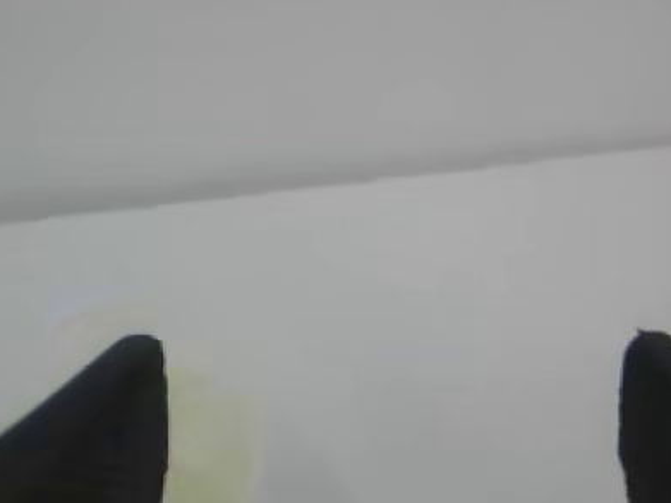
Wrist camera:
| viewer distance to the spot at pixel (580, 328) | 426 millimeters |
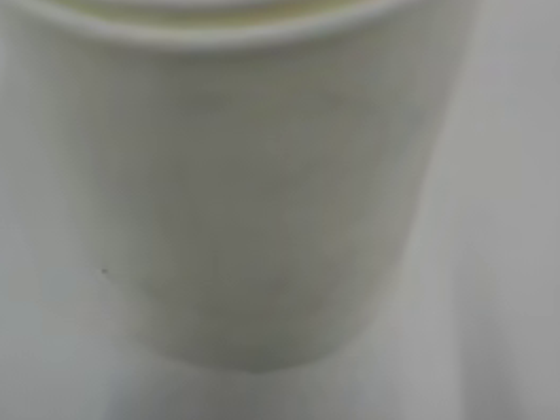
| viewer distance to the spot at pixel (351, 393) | 162 millimeters |
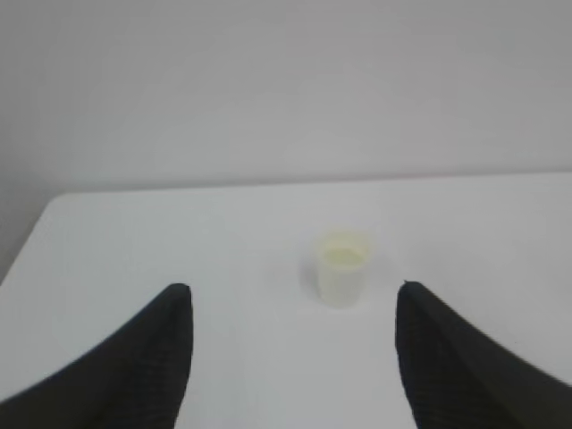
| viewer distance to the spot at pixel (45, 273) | 566 millimeters |
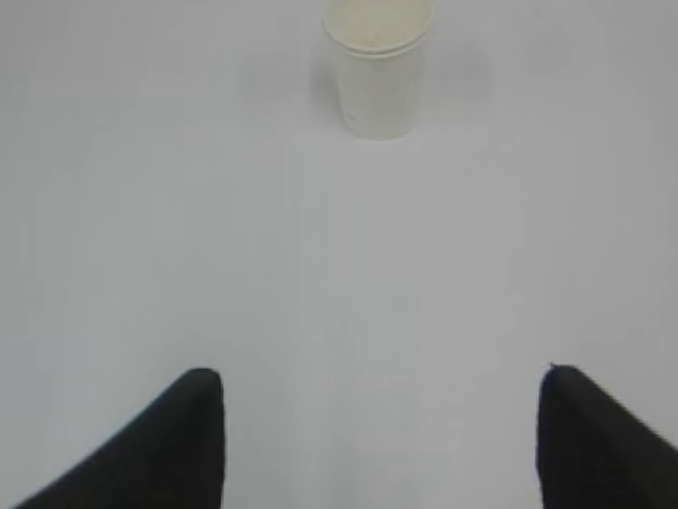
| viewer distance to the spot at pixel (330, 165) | 445 millimeters |
